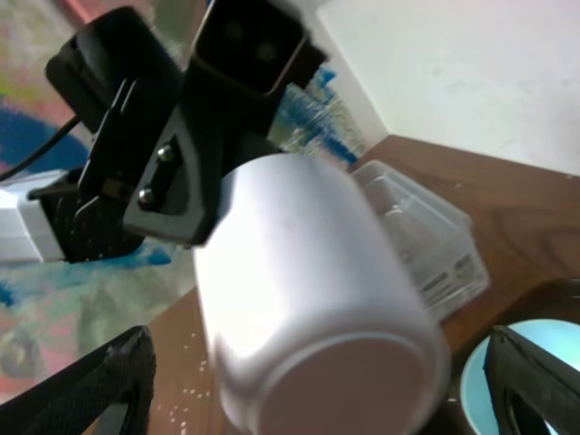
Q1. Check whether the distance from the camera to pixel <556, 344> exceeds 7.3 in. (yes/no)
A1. Yes

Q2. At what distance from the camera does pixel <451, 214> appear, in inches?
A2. 17.5 in

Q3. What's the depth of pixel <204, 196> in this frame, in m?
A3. 0.136 m

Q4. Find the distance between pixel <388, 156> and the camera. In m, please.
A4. 0.923 m

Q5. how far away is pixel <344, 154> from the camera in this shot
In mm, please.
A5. 1019 mm

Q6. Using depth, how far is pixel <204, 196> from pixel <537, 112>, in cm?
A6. 51.1 cm

